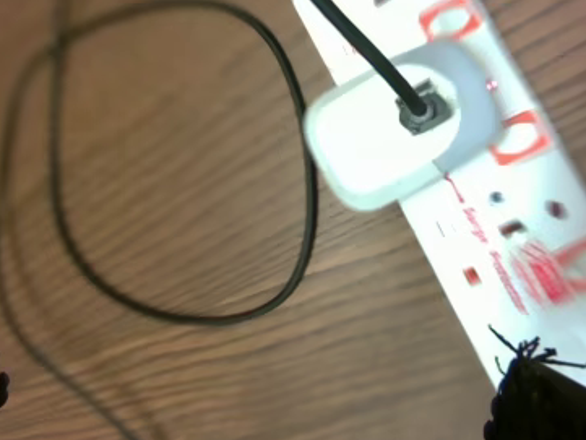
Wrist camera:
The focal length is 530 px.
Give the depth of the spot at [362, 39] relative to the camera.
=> Roughly 147 millimetres from the viewpoint.
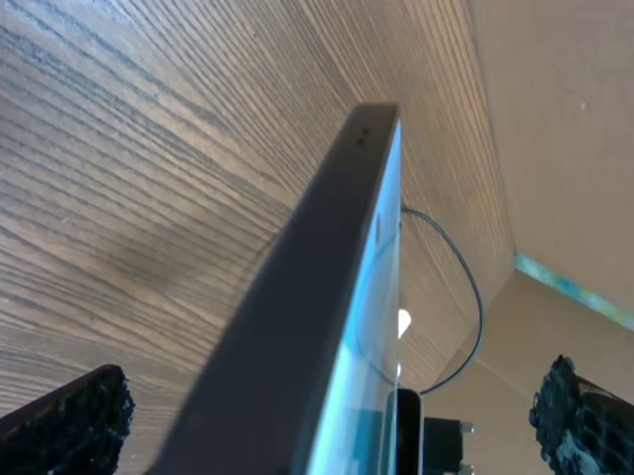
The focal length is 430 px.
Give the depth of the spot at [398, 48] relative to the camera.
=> Roughly 362 millimetres from the viewpoint.
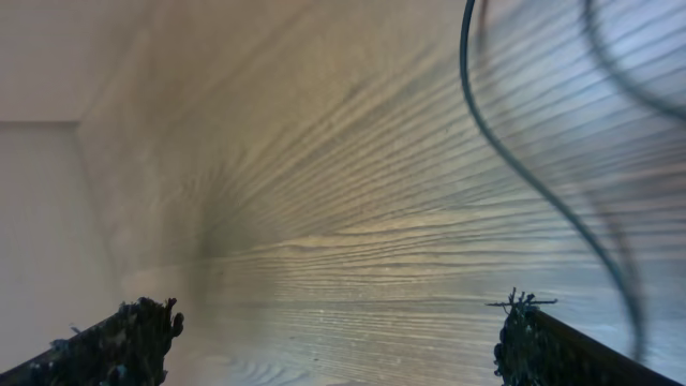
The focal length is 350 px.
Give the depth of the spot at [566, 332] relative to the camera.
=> Roughly 73 millimetres from the viewpoint.
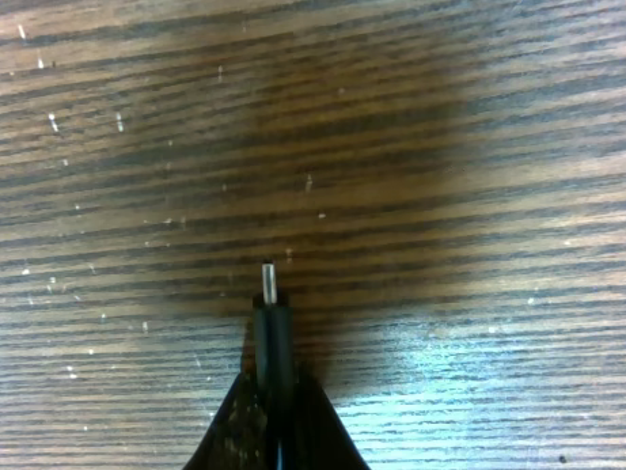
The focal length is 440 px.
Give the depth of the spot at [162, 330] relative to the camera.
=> Roughly 94 millimetres from the viewpoint.
